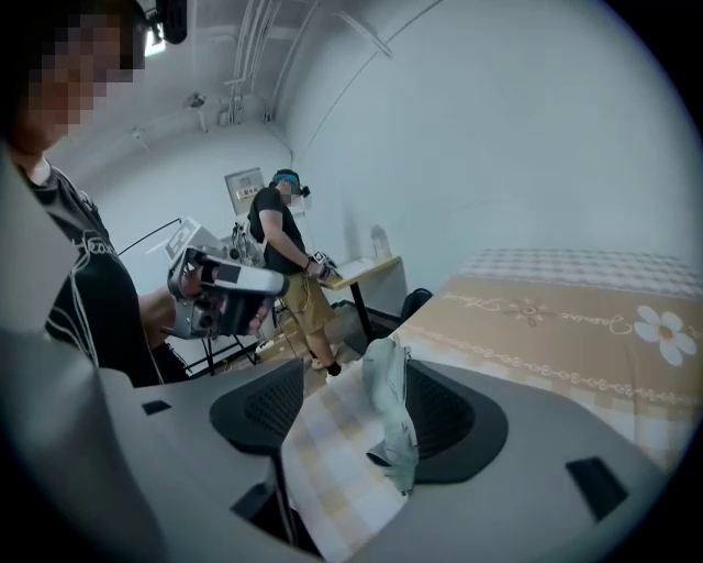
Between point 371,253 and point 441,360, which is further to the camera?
point 371,253

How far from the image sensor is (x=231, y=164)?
5.029ft

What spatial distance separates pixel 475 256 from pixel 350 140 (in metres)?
1.210

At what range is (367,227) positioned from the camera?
54.32 inches

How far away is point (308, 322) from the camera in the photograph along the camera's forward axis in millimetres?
1024

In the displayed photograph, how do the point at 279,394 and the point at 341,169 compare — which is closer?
the point at 279,394

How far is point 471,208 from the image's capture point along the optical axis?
696 millimetres

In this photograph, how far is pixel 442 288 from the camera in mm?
499

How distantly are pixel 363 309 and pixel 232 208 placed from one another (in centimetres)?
188.4

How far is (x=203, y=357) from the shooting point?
1.532 m

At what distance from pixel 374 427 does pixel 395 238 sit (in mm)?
1177

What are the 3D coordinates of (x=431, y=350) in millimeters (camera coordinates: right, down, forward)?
(159, 138, 293)

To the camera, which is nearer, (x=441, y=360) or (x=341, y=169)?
(x=441, y=360)

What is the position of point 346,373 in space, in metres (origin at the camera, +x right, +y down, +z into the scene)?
(-0.007, 0.186, 0.305)

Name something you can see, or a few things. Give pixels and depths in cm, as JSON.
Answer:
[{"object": "umbrella", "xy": [387, 408], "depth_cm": 16.9}]

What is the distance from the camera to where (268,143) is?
5.597 feet

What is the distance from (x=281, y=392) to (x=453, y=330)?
359 millimetres

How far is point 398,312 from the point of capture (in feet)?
5.058
